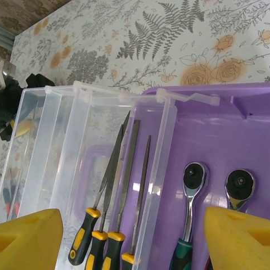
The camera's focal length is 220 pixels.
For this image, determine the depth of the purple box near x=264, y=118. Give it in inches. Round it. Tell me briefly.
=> The depth is 9 inches.
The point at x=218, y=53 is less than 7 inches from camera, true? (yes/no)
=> no
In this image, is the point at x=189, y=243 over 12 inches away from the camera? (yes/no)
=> no
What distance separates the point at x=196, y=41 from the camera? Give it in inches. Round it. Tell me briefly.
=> I'd say 12 inches.
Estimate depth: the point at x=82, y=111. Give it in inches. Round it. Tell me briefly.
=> Somewhere near 9 inches.
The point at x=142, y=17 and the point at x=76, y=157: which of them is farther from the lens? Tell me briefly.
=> The point at x=142, y=17 is farther.
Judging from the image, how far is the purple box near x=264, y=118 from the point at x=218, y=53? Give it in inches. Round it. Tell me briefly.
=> Estimated: 4 inches.
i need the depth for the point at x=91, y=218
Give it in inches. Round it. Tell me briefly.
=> Roughly 9 inches from the viewpoint.
